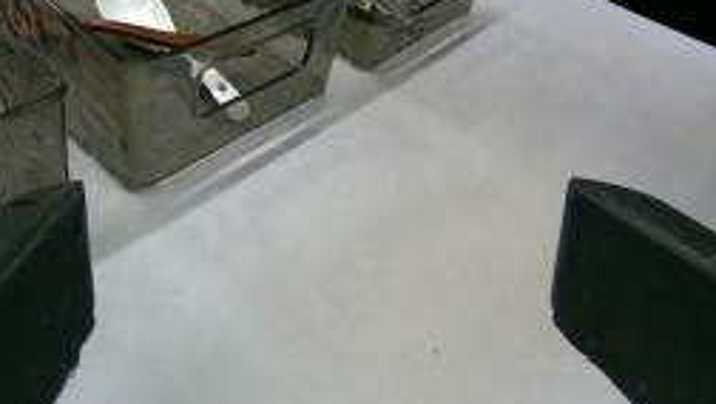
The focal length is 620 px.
Operator: What's the camera depth reading for the bins located at (126, 109)? Answer in millimetres.
Robot: 253mm
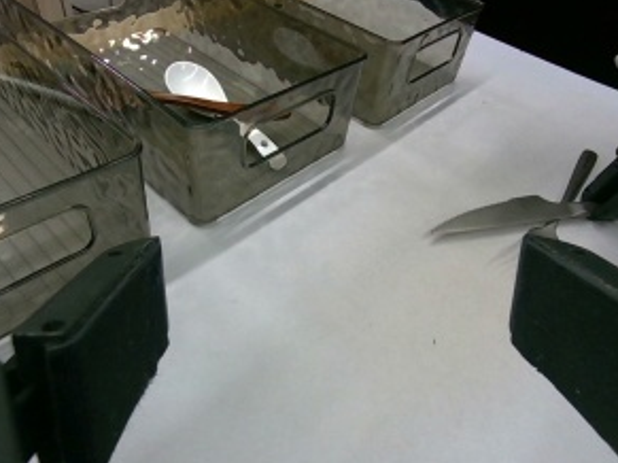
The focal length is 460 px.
Operator: What's the camera depth reading for the blade located at (502, 215)? Answer in millimetres.
Robot: 337mm
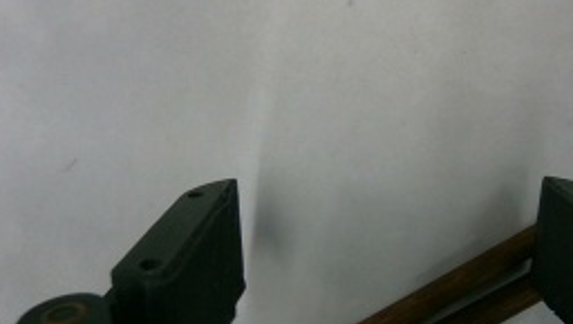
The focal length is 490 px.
Operator: What's the camera depth reading for pixel (180, 56)? Answer in millimetres.
Robot: 119mm
